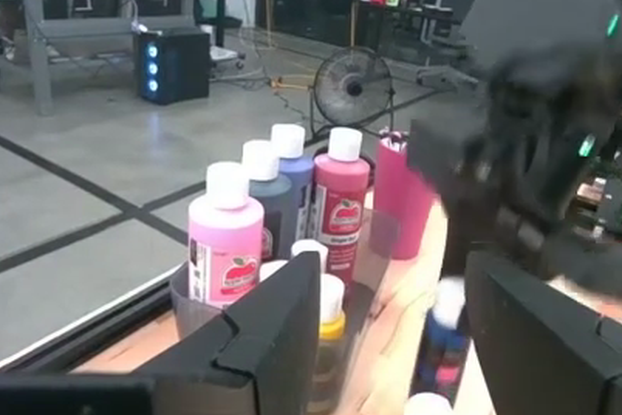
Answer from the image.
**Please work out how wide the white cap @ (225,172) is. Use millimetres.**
27

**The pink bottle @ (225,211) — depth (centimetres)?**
32.5

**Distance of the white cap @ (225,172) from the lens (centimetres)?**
32.8

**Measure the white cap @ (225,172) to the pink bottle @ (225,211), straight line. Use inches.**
1.0

